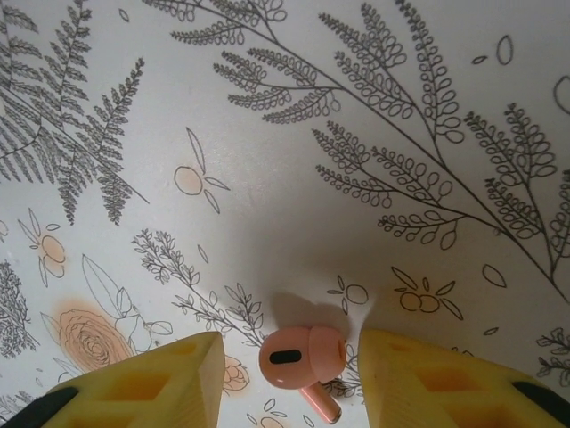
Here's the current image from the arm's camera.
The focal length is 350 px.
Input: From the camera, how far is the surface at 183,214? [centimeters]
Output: About 9.6 centimeters.
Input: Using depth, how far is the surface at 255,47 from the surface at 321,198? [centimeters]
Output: Straight line: 3.6 centimeters.
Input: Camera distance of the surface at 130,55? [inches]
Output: Its depth is about 3.3 inches.
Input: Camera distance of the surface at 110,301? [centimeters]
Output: Approximately 12.2 centimeters.
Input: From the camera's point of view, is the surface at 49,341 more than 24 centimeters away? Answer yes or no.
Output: no
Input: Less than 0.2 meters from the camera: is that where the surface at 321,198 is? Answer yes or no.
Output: yes
